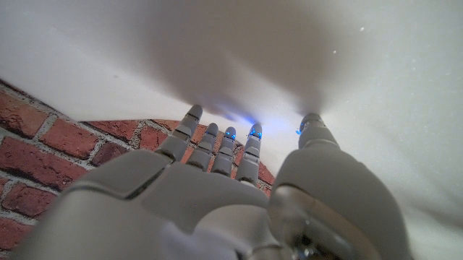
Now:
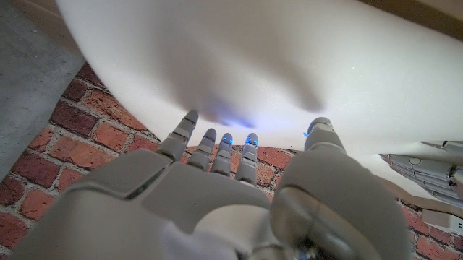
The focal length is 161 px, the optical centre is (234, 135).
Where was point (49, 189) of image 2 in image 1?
out of view
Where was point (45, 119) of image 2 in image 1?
out of view
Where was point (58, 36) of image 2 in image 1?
out of view
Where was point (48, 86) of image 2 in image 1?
out of view
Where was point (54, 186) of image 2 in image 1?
out of view
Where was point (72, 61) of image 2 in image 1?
out of view
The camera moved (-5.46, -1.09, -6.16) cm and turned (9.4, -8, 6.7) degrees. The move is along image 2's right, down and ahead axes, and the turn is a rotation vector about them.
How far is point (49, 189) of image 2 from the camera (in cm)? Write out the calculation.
Match in image 1: out of view, so can't triangulate
Depth ≈ 40.5 cm
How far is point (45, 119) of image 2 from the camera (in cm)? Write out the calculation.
Match in image 1: out of view, so can't triangulate
Depth ≈ 42.7 cm
